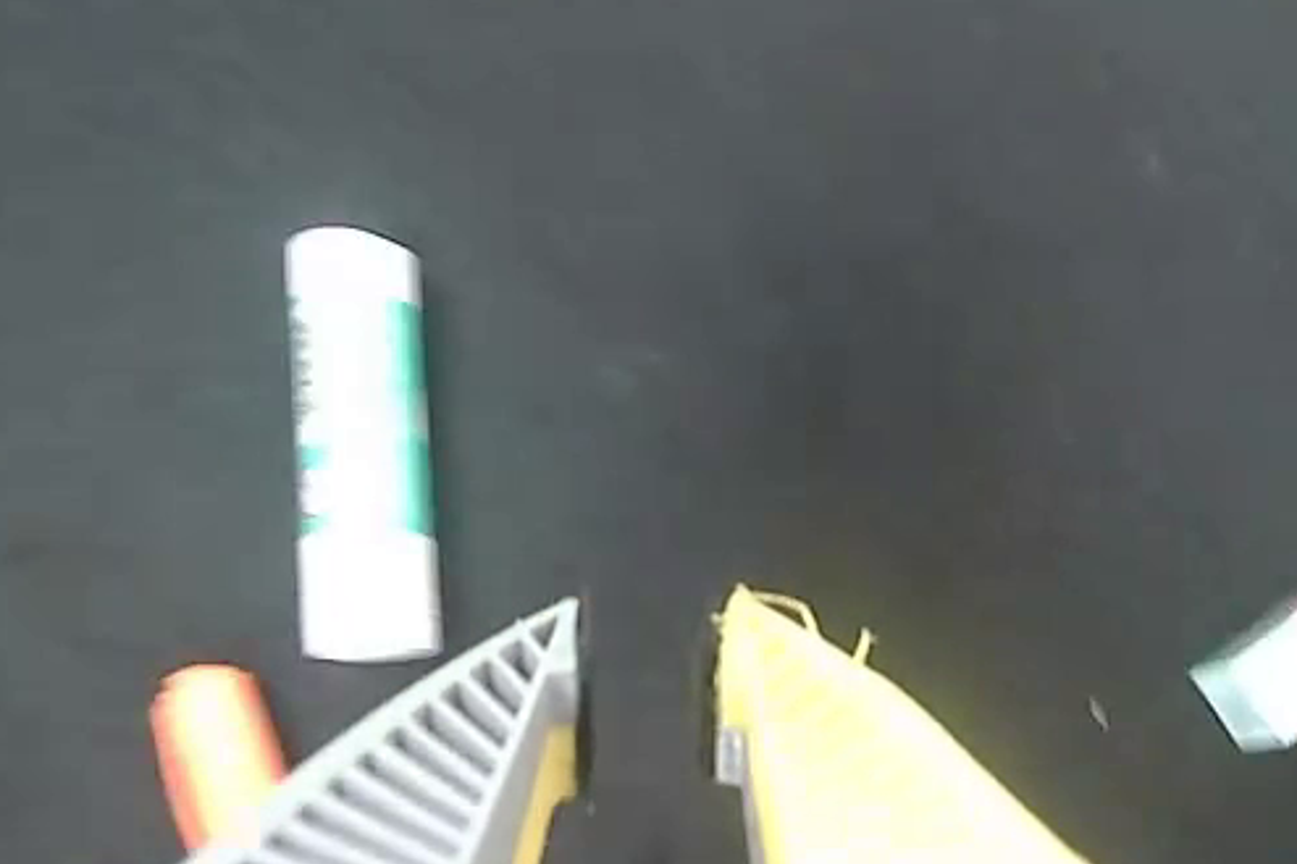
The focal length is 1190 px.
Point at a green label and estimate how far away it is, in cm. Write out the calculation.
Position in the image: (361, 447)
Endpoints: (353, 231), (372, 661)
Span in pixels = √((372 − 353)² + (661 − 231)²) = 430 px
Real span ≈ 7.9 cm
Distance = focal length × real span / span in pixels = 1190 × 7.9 / 430 = 21.9 cm
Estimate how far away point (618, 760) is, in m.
0.22
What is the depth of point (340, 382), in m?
0.22
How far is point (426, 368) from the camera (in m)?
0.24
